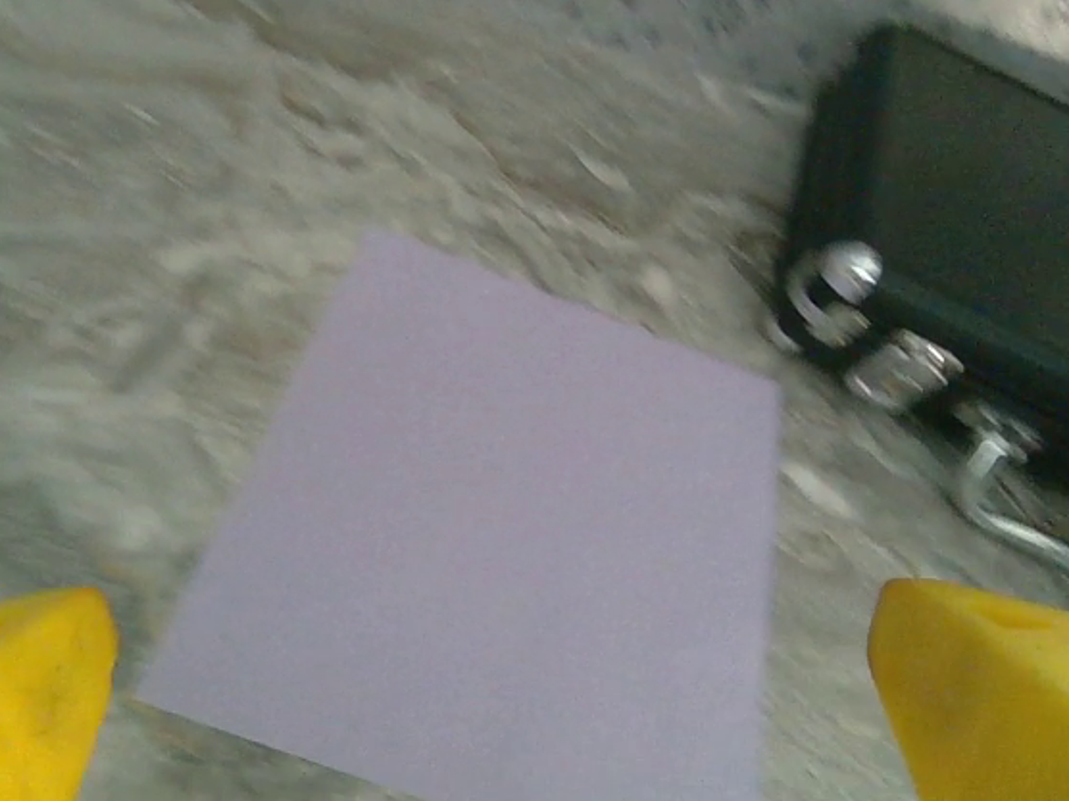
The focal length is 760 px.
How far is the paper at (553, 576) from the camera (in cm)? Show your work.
True size ≈ 19.4 cm
Opposite edges: (257, 463), (761, 656)
Apparent size = √((761 - 257)² + (656 - 463)²) = 540 px
Depth = focal length · true size / apparent size = 760 · 19.4 / 540 = 27.3 cm
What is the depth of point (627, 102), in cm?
41.5
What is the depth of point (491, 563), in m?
0.266
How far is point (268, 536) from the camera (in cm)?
25.2
